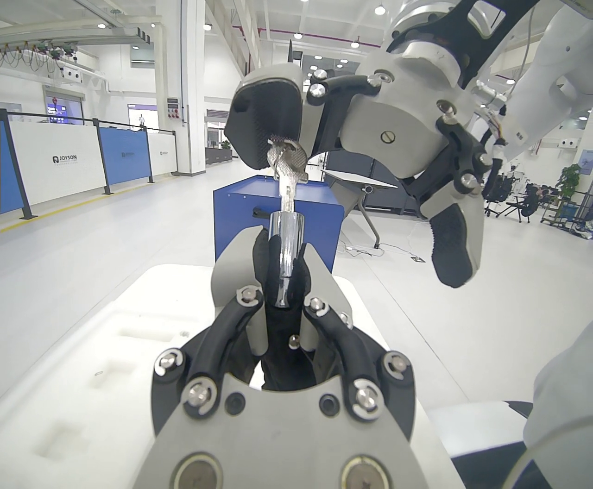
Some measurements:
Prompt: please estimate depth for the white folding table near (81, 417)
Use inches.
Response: 9.5 inches

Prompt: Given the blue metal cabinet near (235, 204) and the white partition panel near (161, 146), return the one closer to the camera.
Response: the blue metal cabinet

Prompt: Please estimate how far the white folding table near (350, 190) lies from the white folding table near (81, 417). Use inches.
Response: 109.2 inches

